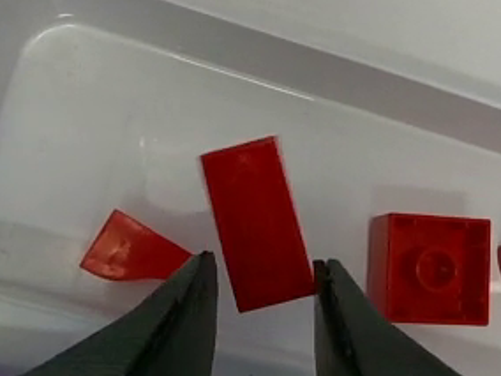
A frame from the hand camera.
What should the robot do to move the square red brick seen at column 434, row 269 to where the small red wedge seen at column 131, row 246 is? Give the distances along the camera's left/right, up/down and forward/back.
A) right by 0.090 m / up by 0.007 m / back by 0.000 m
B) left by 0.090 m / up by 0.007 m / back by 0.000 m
B
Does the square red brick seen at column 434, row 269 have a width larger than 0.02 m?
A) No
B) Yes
B
